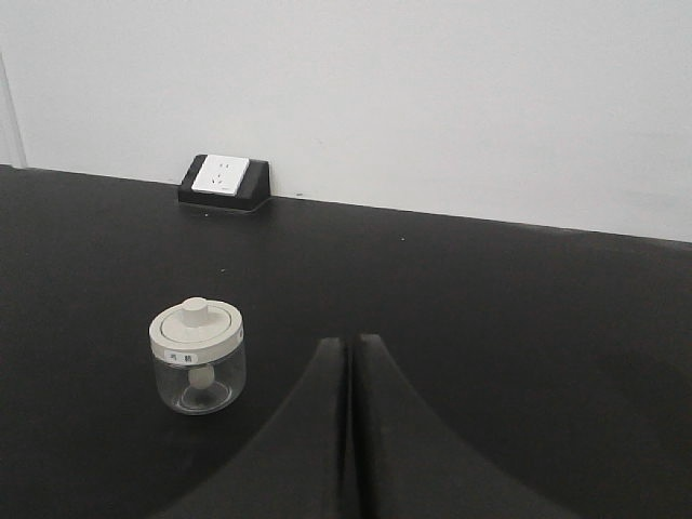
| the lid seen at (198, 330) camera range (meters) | 0.467 |
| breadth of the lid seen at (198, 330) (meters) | 0.080 |
